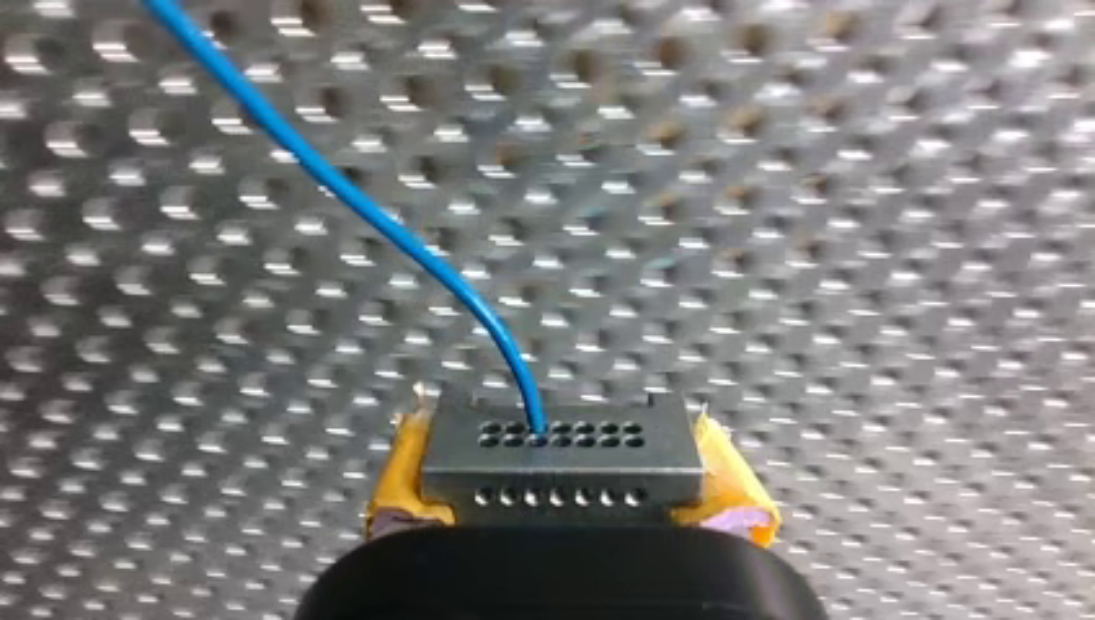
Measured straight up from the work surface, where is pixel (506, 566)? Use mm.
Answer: 134
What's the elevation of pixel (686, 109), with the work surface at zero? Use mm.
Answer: 0
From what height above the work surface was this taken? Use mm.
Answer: 185
